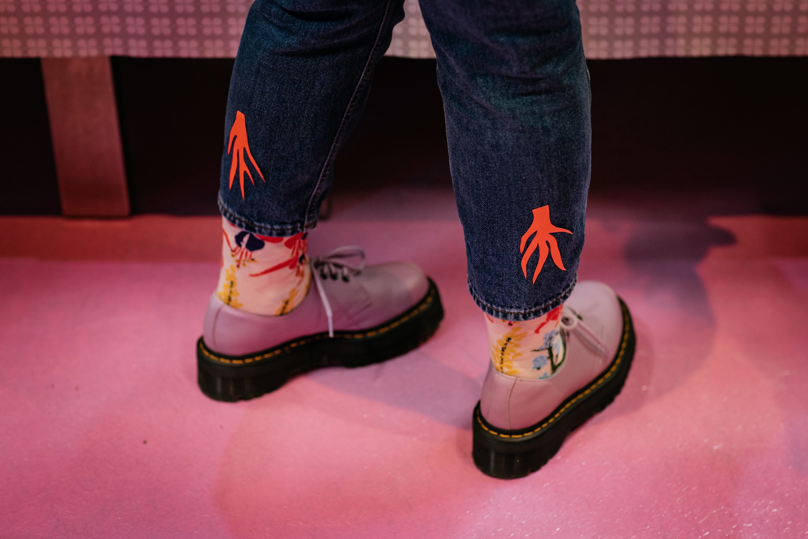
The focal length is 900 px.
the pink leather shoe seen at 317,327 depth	38.8in.
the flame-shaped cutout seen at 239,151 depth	33.4in.
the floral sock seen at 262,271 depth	35.7in.
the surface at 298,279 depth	37.2in.
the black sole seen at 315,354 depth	39.5in.
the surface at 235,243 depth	35.1in.
